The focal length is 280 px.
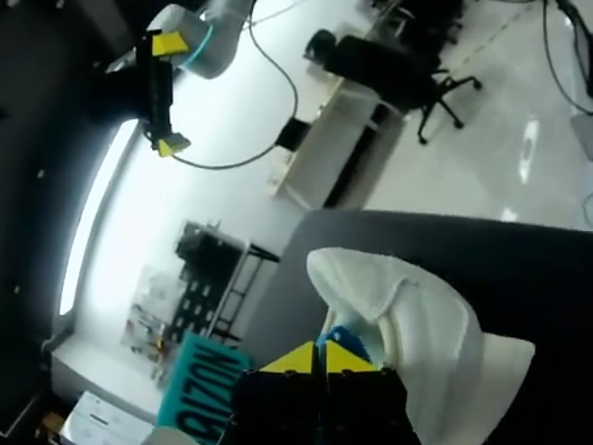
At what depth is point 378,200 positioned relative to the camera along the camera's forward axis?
7.400 ft

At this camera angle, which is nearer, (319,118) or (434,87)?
(434,87)

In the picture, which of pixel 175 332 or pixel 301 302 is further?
pixel 175 332

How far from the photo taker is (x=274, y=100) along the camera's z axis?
292.3 cm

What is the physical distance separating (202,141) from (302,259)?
2.685 meters

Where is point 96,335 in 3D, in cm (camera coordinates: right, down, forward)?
(-276.3, 145.2, 280.7)

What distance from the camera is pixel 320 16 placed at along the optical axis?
9.551 ft

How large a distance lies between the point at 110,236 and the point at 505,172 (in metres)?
3.677

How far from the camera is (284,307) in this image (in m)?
0.541

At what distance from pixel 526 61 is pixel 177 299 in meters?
3.589

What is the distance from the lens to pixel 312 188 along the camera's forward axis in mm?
3214

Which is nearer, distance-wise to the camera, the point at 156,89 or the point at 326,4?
the point at 156,89

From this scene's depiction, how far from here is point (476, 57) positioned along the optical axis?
64.70 inches

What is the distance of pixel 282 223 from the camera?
305.6 cm

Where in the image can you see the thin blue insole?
[340,339]

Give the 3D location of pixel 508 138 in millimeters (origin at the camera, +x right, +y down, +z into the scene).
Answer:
(1080, -460, 1081)

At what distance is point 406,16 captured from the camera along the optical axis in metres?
2.485

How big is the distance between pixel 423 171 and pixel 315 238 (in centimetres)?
152.6
